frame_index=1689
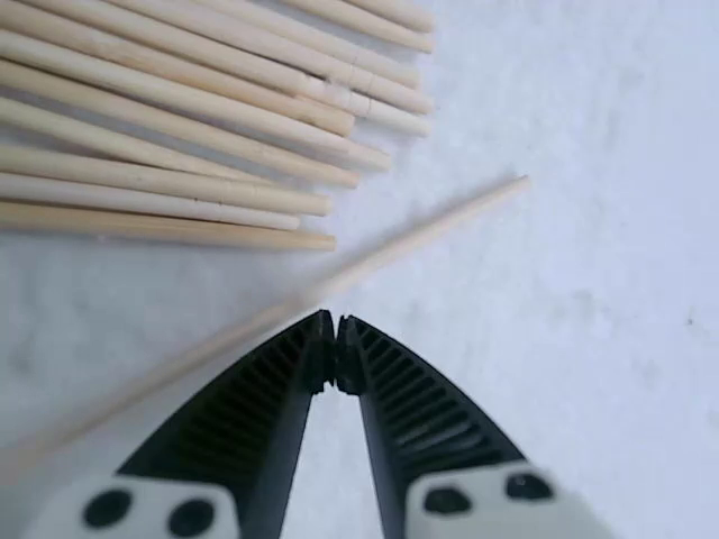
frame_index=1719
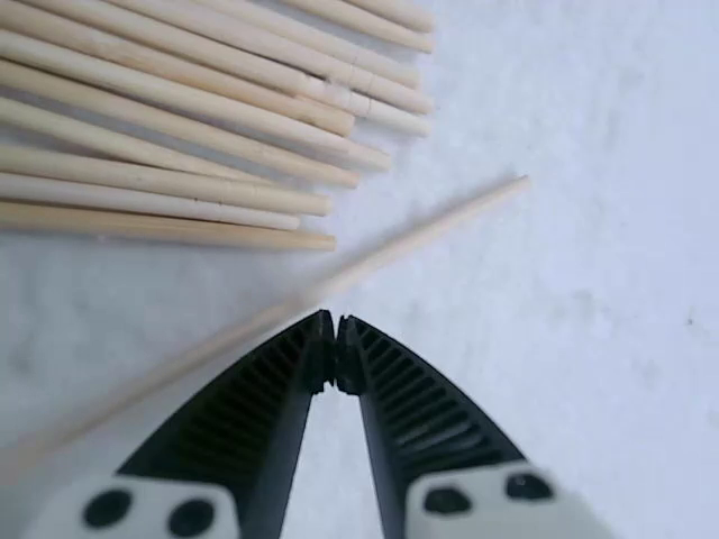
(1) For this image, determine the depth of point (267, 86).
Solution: About 167 mm.
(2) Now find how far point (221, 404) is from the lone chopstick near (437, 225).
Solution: About 114 mm.
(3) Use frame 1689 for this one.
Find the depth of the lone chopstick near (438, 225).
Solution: About 190 mm.
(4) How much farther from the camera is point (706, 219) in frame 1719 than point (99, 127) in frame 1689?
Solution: 87 mm.
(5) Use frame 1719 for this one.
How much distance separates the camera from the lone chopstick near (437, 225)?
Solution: About 191 mm.
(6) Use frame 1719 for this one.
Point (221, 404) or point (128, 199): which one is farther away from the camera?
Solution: Point (128, 199).
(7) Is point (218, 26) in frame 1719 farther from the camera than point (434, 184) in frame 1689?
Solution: No.
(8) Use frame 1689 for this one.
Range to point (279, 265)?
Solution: About 171 mm.
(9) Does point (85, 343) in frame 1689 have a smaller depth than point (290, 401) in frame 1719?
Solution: No.
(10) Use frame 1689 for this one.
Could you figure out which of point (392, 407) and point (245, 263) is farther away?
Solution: Point (245, 263).
